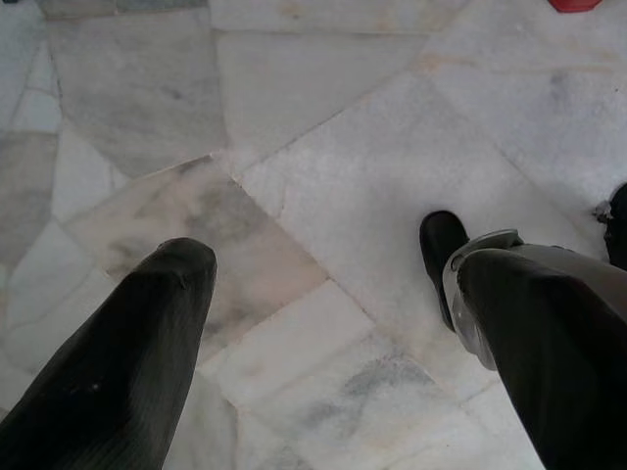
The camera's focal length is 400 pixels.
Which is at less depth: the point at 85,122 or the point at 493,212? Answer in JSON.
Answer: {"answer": "point at 493,212"}
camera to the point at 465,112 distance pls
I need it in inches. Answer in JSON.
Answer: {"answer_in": 23.4}
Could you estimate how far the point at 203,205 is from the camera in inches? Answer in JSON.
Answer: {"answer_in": 26.8}
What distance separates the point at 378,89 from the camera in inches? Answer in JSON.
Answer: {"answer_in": 24.0}
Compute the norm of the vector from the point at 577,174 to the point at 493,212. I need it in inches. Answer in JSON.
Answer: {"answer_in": 5.1}
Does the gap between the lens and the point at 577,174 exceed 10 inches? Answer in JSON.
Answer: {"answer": true}
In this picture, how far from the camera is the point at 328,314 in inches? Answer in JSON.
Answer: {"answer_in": 26.1}
